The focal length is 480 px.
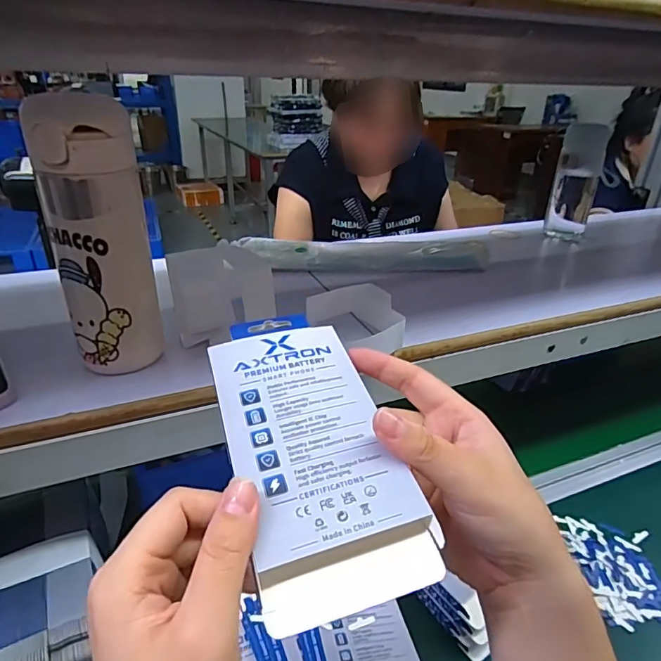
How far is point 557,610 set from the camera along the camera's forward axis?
23.3 centimetres

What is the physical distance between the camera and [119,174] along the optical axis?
329mm

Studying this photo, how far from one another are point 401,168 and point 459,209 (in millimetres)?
1725

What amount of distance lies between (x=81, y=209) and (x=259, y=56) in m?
0.154

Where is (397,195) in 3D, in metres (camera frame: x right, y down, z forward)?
(0.159, -0.319, 1.138)

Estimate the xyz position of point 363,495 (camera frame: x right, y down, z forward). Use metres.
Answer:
(0.015, 0.073, 0.213)

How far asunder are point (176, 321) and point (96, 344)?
78mm

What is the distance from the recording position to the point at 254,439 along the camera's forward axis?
23.5 cm

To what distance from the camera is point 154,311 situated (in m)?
0.385

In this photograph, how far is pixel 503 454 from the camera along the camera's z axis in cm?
24.7

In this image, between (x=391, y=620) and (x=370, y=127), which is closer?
(x=391, y=620)

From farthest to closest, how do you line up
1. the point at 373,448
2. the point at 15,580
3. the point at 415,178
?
the point at 415,178 > the point at 15,580 > the point at 373,448

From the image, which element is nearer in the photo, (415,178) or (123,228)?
(123,228)

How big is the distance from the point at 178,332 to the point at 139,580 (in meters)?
0.262

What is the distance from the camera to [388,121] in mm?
940

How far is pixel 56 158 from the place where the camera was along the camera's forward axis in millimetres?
287

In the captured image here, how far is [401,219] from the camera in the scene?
1.142m

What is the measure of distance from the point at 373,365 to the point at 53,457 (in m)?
0.251

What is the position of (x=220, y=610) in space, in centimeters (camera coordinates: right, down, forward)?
(-4.0, 10.2, 17.4)

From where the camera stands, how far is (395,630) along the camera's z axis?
1.333 feet

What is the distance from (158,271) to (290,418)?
9.34 inches

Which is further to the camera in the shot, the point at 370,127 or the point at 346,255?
the point at 370,127

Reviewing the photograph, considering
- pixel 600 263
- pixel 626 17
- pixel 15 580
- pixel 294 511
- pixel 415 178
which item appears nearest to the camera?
pixel 294 511
